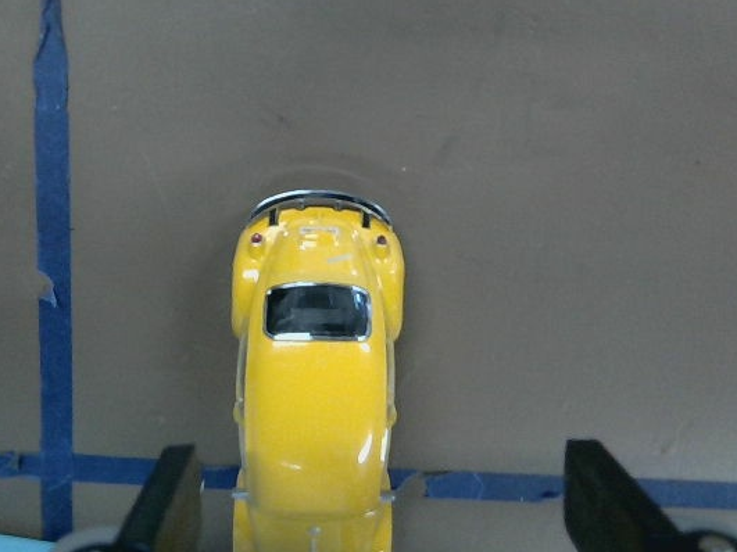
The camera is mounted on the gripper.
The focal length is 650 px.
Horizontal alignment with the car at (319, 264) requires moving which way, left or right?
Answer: left
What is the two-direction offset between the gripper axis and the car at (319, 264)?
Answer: left 0.015 m / up 0.048 m
